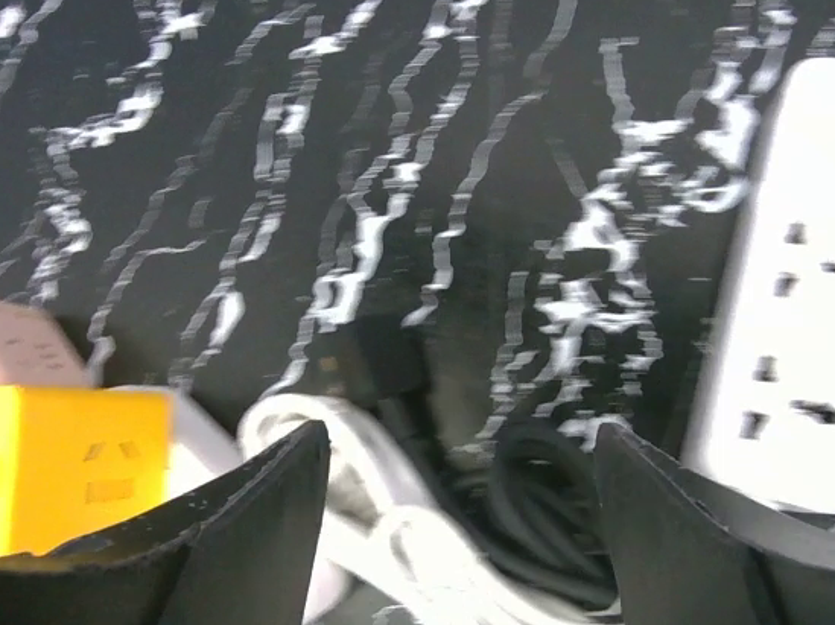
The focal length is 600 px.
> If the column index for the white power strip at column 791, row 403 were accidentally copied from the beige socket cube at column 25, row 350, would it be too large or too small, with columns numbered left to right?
too small
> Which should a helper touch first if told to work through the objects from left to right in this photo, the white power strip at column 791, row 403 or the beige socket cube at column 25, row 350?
the beige socket cube
